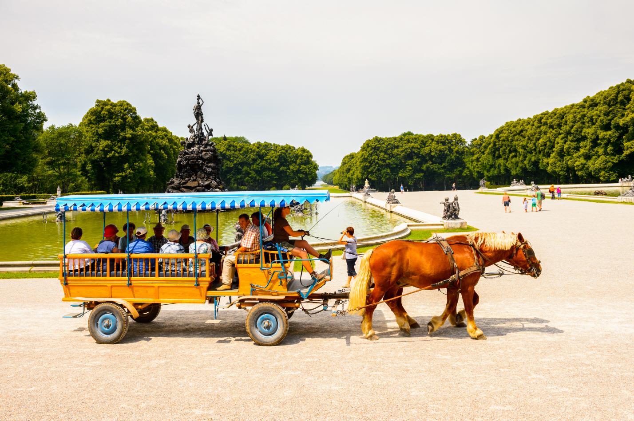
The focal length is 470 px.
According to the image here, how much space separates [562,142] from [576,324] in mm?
74472

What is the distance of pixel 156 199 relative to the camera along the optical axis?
26.2ft

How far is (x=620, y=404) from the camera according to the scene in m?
5.34

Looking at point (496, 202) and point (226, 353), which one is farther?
point (496, 202)

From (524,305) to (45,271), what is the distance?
45.9 ft

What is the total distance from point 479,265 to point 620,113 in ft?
228

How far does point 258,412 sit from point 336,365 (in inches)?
67.8

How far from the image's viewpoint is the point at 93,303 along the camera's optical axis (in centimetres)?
821

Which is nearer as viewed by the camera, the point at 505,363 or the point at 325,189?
the point at 505,363

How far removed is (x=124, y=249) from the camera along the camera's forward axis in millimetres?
8867

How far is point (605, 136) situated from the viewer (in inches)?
2564

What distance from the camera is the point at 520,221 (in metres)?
27.5

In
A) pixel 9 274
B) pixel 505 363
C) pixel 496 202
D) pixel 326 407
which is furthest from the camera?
pixel 496 202

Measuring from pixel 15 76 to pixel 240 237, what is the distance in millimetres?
44849

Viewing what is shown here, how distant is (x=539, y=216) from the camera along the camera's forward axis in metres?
30.7

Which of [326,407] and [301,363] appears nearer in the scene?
[326,407]

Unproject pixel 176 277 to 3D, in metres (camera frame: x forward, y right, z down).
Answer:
(7.98, -2.40, 1.13)

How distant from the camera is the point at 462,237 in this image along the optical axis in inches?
333

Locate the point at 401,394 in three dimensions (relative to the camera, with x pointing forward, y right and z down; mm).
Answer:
(5707, 1029, 2236)

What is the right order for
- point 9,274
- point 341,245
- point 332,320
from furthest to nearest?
point 341,245
point 9,274
point 332,320

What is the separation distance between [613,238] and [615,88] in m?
56.5

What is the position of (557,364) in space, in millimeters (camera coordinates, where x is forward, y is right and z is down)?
(6602, 3383, 2168)

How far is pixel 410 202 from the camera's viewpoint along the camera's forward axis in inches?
2057
